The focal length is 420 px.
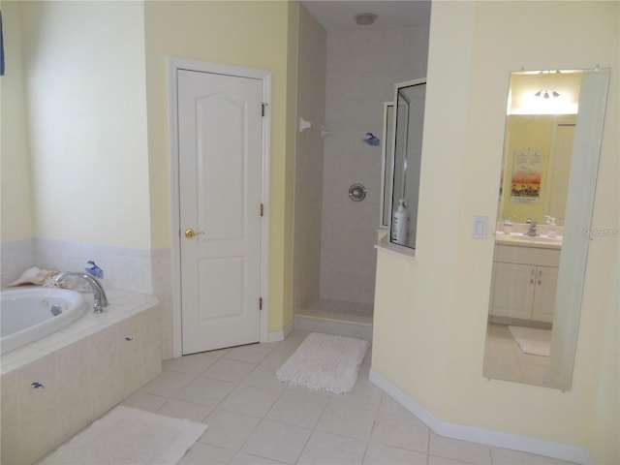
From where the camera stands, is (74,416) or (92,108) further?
(92,108)

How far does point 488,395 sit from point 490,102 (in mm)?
1502

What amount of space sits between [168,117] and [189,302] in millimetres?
1327

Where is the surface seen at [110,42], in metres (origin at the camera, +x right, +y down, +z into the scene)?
(-1.33, -1.27, 2.82)

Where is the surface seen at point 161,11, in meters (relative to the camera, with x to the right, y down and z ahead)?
(-0.98, -1.46, 2.77)

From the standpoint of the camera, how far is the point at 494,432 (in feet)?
7.30

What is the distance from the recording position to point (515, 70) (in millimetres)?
2002

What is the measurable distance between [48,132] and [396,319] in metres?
2.79

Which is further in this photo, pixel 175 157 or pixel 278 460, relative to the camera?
pixel 175 157

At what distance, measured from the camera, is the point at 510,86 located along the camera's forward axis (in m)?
2.02

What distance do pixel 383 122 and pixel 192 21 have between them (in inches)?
78.7

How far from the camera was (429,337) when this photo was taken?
2354mm

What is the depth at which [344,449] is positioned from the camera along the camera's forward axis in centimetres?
217

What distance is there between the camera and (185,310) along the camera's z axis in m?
3.11

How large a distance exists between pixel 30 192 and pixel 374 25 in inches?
128

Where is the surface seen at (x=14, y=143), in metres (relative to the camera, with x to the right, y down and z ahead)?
(-2.15, -0.64, 3.06)

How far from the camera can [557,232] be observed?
2.06 m

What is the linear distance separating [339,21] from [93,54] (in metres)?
2.13

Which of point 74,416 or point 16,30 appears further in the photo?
point 16,30

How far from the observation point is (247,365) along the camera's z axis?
3.05 m

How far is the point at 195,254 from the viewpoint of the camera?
3.09m
